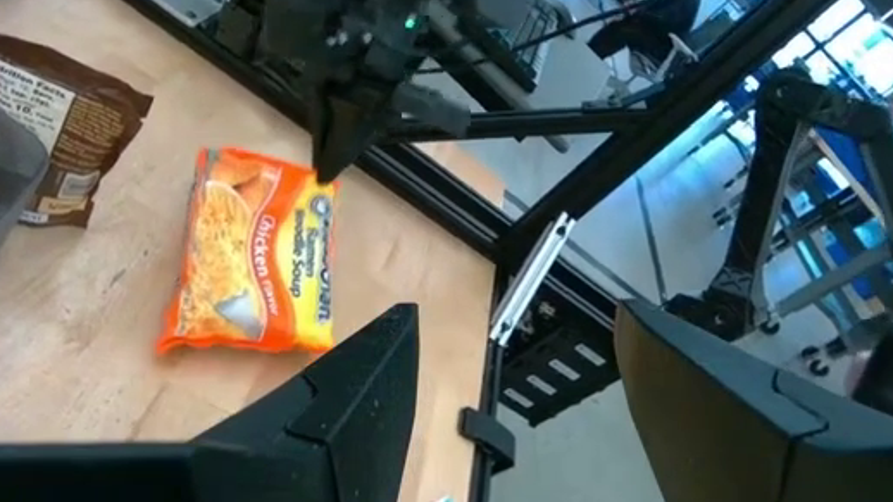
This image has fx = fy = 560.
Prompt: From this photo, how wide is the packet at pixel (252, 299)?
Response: Roughly 10.4 cm

